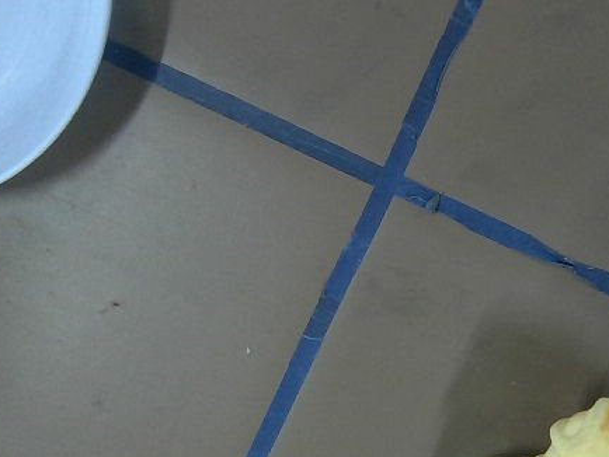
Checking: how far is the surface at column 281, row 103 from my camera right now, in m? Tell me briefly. 0.302 metres.
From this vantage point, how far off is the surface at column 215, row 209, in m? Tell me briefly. About 0.311 metres from the camera.
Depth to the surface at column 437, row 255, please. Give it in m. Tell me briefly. Close to 0.302 metres.
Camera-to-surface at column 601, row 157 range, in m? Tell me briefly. Around 0.288 metres.
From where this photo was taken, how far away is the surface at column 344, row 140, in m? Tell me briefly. About 0.300 metres from the camera.
